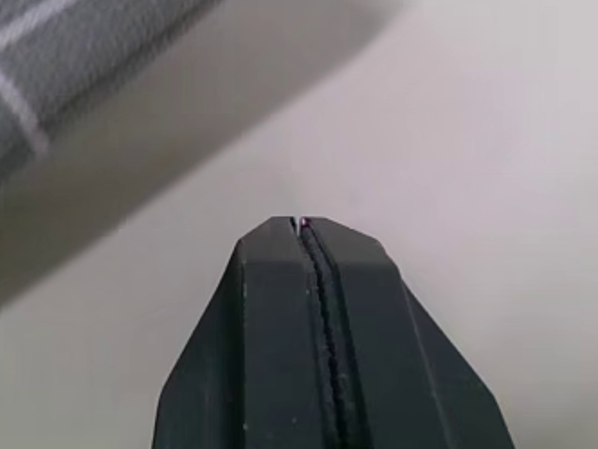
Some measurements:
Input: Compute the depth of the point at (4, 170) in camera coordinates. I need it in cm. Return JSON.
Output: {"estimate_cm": 8.6}
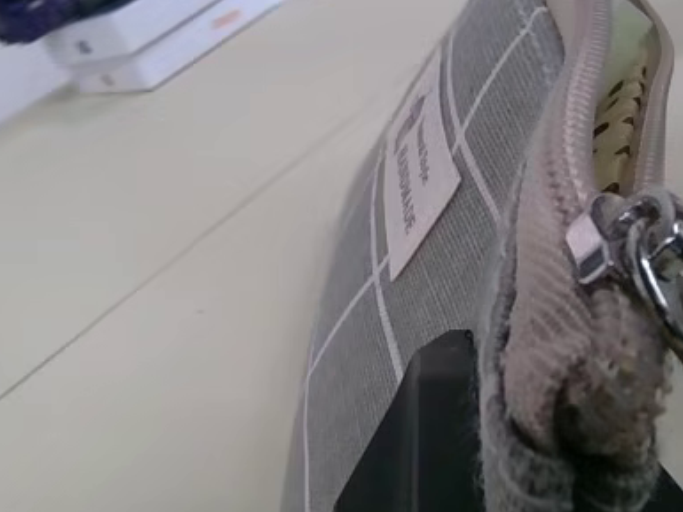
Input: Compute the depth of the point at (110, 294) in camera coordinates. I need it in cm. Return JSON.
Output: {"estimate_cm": 28.3}
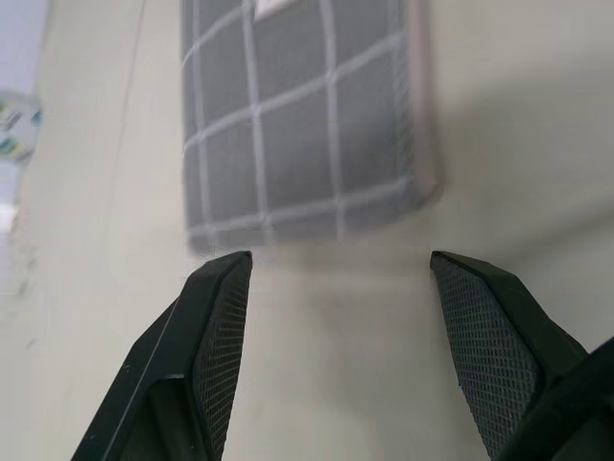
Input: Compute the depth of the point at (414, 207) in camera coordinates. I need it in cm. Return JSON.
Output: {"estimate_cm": 9.8}
